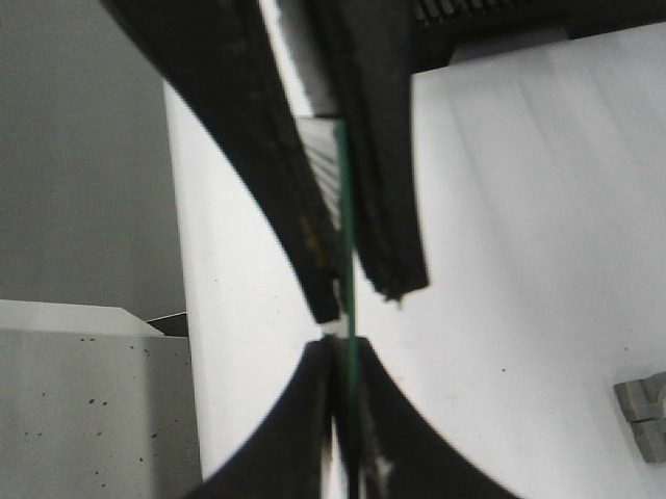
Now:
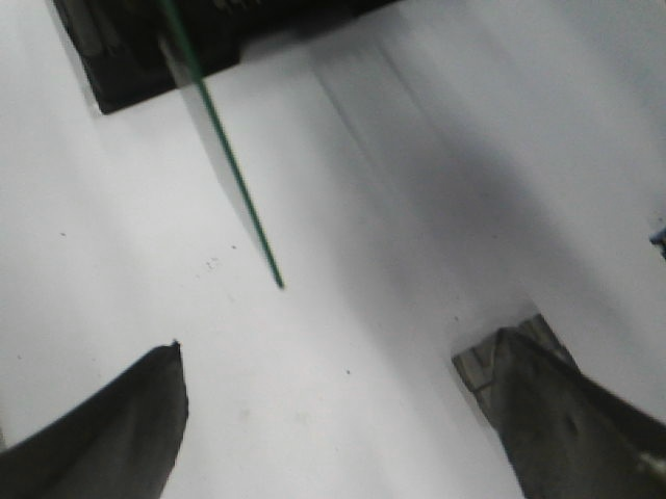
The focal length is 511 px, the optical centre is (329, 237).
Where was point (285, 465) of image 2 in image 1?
hidden
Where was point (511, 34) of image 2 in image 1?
out of view
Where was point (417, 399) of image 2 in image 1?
[571, 415]
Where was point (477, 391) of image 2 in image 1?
[637, 422]
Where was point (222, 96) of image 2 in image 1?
[426, 94]
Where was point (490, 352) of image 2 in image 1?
[660, 390]
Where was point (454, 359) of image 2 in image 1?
[616, 386]
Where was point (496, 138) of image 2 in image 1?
out of view
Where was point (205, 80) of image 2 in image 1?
[413, 77]
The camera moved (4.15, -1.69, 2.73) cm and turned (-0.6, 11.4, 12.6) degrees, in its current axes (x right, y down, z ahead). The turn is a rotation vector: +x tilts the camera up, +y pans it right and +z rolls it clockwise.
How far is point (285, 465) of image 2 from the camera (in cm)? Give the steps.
In image 1: hidden, so can't triangulate
Depth ≈ 24.9 cm
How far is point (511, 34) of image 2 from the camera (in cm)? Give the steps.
In image 1: out of view, so can't triangulate
Depth ≈ 35.3 cm
